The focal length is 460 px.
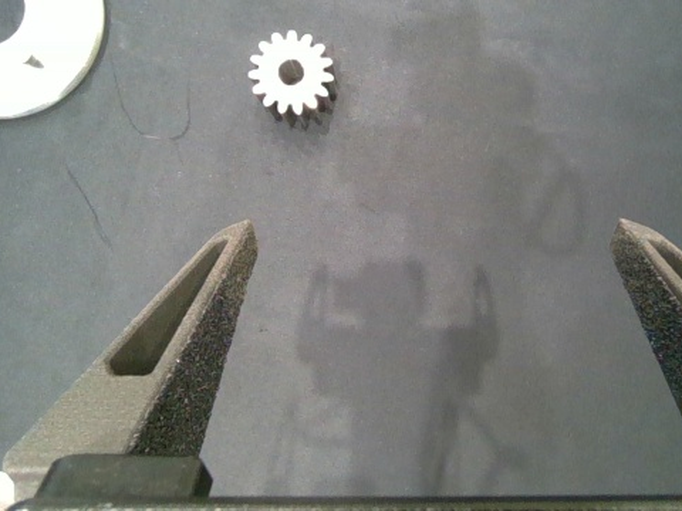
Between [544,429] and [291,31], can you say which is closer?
[291,31]

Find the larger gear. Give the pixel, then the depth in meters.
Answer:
(291, 75), 0.291 meters

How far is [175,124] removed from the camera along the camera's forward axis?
0.314 metres

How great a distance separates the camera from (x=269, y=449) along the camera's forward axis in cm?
31.0

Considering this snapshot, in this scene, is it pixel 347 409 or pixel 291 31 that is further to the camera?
pixel 347 409

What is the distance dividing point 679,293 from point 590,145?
0.241 m

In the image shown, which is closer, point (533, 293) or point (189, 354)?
point (189, 354)

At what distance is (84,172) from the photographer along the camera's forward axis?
0.319 m

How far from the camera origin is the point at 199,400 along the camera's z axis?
93mm

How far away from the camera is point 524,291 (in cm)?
29.7

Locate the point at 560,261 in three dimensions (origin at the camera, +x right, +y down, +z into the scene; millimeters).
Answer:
(147, 4, 295)

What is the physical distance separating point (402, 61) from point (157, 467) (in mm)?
292

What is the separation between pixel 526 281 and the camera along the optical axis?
29.7 centimetres

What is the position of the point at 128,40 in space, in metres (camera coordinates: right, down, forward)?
(-0.138, -0.141, 0.317)

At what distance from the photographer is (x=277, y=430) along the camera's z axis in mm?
310

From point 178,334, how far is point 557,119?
0.948 ft

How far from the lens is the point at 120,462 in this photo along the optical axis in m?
0.067

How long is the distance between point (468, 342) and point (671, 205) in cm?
16.7
